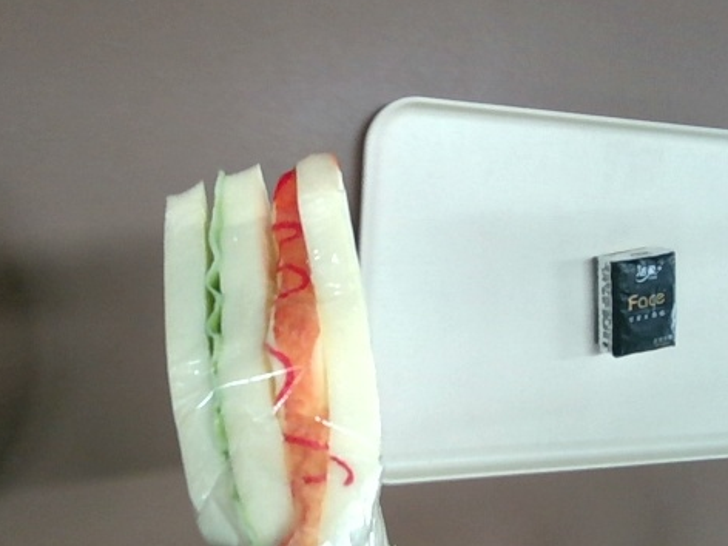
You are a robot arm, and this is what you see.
i need the depth for the tray at 485,304
(in meters)

roughly 0.430 metres

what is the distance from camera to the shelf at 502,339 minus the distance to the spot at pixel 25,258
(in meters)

shelf not visible

